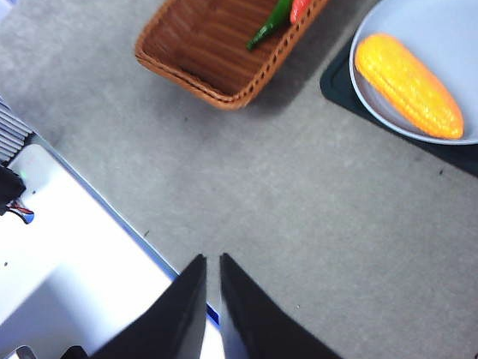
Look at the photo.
Please tell me the depth of the corn as seen from the camera. (in cm) Roughly is fine. Digits only. -> 37
Please tell me the depth of the plate as seen from the camera. (in cm) Roughly is fine. Digits only. -> 43
Please tell me the depth of the basket as seen from the camera. (in cm) Roughly is fine. Digits only. -> 54
Need the corn's length. (in cm) Roughly is fine. Digits only. -> 14
Quick check: how far is the plate at pixel (435,2) from the corn at pixel (409,86)? (in cm) Roughly is fine. Digits only. -> 13
